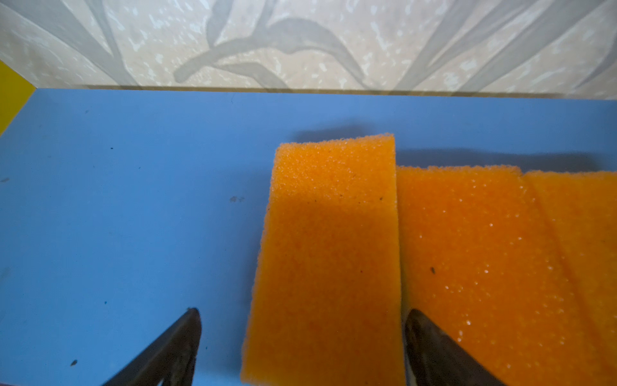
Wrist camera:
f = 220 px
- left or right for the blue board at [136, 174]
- left
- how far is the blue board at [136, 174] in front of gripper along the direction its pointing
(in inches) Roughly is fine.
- 3 in
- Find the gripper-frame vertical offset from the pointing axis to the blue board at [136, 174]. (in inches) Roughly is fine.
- up by 1 in
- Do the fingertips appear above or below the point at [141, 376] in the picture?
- above
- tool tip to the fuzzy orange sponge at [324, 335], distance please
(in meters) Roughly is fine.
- 0.01 m
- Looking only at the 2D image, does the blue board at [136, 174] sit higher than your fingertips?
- yes
